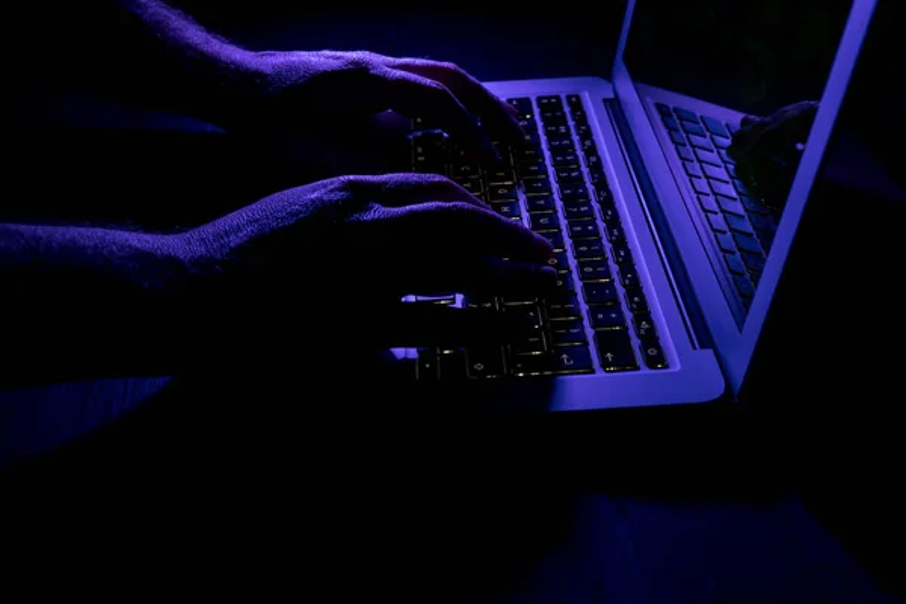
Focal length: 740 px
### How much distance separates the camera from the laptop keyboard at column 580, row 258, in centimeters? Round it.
38

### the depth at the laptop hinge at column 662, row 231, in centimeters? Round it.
39

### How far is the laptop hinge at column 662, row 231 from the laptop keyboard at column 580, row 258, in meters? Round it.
0.05

